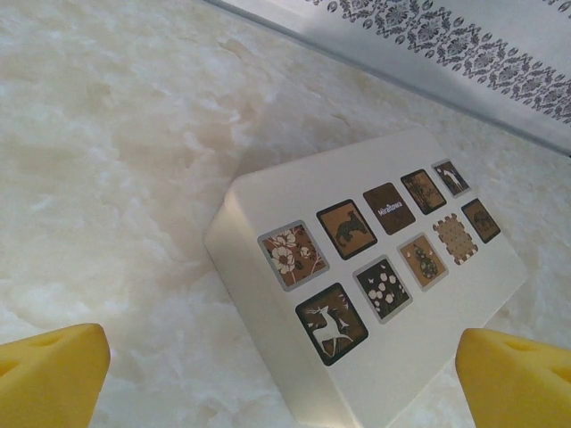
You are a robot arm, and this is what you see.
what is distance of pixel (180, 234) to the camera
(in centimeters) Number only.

29.1

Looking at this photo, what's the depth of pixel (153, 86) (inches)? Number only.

13.6

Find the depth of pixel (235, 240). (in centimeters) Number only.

23.7

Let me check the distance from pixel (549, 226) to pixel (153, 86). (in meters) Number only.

0.607

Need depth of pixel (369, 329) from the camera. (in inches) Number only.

8.9

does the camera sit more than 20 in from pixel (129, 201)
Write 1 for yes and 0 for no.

0

